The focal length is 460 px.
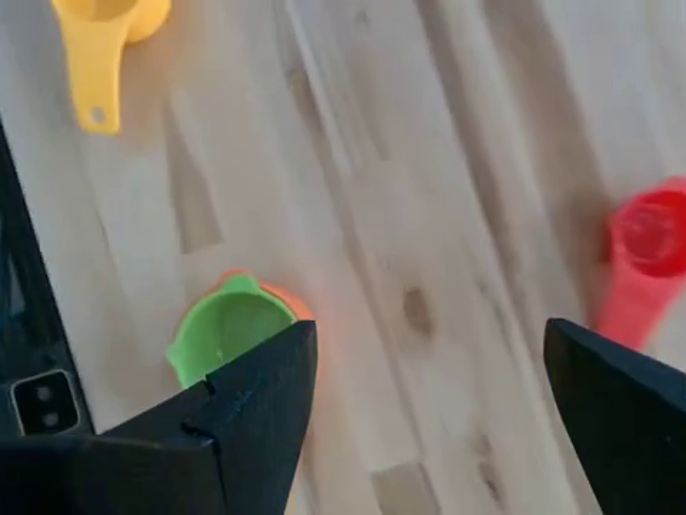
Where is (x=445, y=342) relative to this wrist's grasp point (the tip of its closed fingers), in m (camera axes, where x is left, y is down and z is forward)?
(-0.050, 0.041, 0.213)

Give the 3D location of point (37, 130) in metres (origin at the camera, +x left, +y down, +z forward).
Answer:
(0.224, -0.094, 0.366)

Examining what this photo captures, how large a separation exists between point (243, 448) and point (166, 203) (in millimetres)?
312

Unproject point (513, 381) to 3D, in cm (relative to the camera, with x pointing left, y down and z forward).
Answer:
(-12.0, 8.7, 31.3)

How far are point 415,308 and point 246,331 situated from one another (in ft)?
0.385

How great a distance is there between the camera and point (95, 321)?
1.170ft

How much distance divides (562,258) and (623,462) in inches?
10.37

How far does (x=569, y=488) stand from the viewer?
0.307 m

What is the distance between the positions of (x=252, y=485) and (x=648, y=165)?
13.34 inches

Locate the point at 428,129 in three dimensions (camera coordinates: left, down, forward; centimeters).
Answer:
(-6.1, -9.1, 32.5)

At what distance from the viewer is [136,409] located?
351 mm

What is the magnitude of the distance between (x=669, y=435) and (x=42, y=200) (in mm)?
409

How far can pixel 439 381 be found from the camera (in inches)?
12.63

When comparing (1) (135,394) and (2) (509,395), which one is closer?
(2) (509,395)

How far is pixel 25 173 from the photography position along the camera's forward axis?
1.203 feet

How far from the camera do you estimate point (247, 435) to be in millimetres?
69

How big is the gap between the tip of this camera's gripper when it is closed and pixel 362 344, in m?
0.226

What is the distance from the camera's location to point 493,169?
31.8cm

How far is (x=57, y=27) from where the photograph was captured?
365 mm

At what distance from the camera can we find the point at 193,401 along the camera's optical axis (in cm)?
7.0

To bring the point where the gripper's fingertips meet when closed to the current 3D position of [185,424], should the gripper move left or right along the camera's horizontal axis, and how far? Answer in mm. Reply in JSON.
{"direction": "left", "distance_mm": 43}

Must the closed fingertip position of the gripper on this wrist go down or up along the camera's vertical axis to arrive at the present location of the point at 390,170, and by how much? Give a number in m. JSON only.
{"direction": "up", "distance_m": 0.080}

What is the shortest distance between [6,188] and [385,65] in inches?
11.56

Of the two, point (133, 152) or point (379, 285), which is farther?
point (133, 152)
